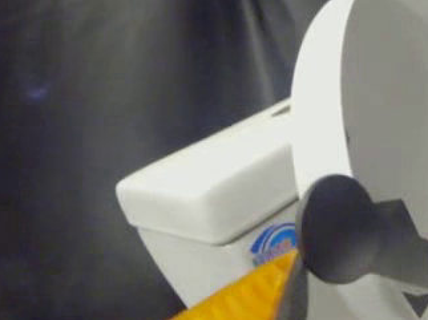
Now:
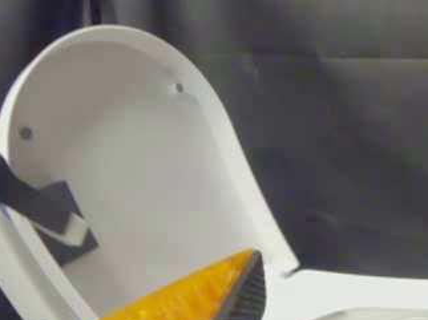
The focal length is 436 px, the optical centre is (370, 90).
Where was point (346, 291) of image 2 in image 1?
out of view
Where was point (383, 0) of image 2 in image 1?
out of view
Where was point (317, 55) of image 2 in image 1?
out of view
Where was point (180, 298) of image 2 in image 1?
on the gripper
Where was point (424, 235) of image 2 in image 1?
out of view
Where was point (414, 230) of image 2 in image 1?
out of view
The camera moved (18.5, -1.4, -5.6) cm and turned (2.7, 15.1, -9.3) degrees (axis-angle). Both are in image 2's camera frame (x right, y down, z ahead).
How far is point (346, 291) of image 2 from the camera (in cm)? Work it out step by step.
Same point in image 1: out of view, so can't triangulate
Depth ~ 52.6 cm
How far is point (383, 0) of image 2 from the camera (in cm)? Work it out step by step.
Same point in image 1: out of view, so can't triangulate
Depth ~ 67.9 cm
